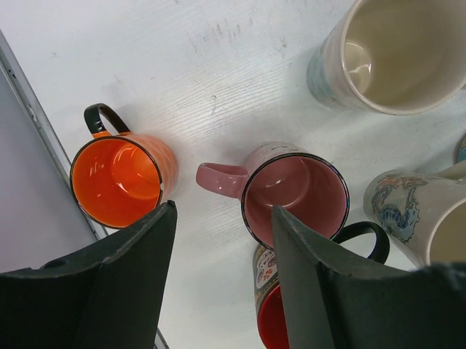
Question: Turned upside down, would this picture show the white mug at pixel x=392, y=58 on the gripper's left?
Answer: Yes

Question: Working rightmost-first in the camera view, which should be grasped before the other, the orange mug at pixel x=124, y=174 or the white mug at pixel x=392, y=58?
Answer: The white mug

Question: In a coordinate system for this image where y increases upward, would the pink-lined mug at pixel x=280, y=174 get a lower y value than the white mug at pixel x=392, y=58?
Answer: Yes

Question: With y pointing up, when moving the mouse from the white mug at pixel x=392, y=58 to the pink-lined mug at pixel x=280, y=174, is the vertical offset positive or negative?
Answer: Negative

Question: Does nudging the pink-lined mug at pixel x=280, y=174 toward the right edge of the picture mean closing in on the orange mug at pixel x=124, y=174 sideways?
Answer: No

